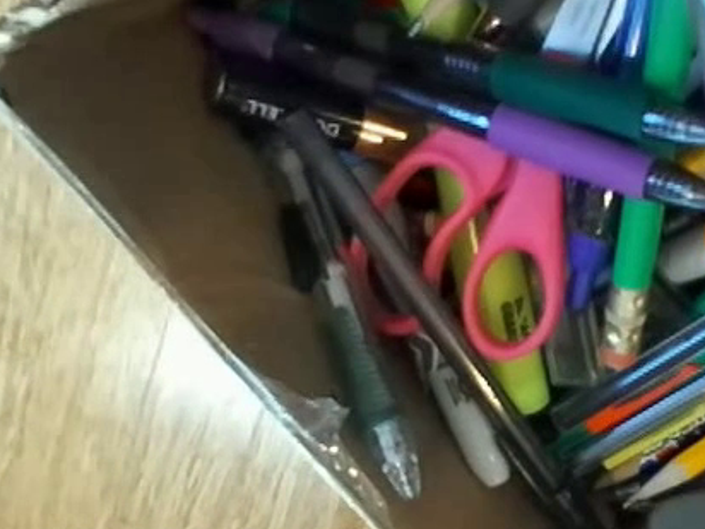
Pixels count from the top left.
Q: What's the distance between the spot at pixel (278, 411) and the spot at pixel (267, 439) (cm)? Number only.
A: 133.9
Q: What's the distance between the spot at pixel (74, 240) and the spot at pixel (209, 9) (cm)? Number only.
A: 126.8
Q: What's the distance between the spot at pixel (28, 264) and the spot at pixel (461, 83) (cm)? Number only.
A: 135.7
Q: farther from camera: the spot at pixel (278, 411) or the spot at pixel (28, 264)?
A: spot at pixel (28, 264)
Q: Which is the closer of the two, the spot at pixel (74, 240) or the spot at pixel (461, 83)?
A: spot at pixel (461, 83)
